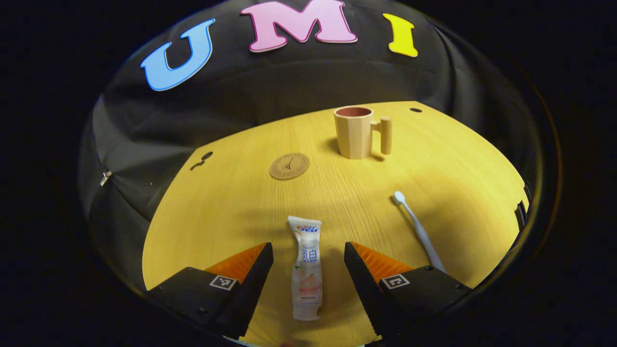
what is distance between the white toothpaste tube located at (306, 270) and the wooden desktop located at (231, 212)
Approx. 19.2 cm
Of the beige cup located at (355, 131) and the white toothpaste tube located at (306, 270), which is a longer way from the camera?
The beige cup
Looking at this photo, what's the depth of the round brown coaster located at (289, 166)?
Approx. 33.6 cm
